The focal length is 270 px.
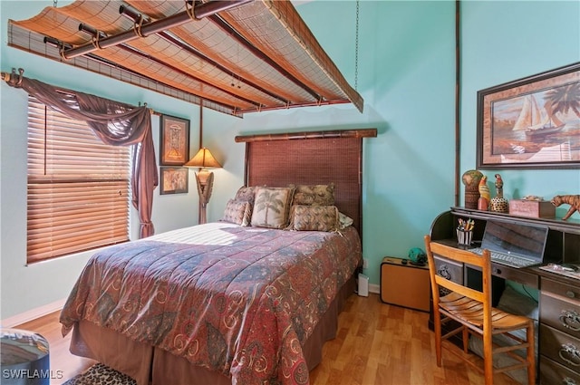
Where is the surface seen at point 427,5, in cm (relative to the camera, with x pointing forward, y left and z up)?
(295, -152, 207)

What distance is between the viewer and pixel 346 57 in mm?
3441

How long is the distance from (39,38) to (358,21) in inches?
124

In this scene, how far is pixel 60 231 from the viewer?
276 centimetres

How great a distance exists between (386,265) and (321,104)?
194cm

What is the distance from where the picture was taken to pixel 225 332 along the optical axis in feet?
4.52

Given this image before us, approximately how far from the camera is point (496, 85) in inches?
94.5

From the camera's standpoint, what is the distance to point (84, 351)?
6.26ft

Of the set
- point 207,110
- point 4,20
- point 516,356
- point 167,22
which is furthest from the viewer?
point 207,110

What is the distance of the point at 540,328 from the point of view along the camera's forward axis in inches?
62.6

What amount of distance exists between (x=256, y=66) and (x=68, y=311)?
229cm

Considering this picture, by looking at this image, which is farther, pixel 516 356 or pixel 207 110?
pixel 207 110

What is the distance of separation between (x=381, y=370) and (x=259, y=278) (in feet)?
3.92

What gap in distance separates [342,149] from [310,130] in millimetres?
538

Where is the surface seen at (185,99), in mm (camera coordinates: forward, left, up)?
(2826, 1113, 993)

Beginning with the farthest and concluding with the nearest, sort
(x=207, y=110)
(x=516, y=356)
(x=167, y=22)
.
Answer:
(x=207, y=110), (x=516, y=356), (x=167, y=22)

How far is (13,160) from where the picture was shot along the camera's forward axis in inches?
92.1

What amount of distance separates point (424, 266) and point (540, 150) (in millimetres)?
1429

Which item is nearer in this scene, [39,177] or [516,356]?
[516,356]

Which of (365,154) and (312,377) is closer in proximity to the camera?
(312,377)

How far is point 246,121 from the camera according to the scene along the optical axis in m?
4.06

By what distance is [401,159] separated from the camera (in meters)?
3.11

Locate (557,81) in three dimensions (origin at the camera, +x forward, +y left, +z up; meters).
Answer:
(1.98, -1.99, 0.83)
